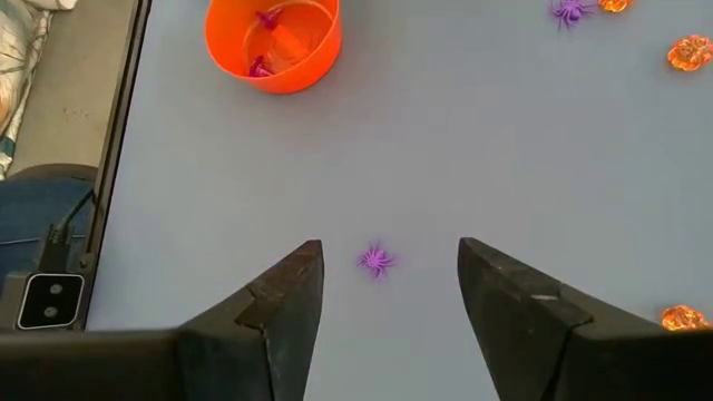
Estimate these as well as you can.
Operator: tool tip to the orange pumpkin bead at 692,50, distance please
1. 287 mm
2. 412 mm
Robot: 1
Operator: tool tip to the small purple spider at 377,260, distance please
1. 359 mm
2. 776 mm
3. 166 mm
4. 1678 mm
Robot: 3
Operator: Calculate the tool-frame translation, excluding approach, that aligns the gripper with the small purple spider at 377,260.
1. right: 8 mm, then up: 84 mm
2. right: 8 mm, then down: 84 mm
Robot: 2
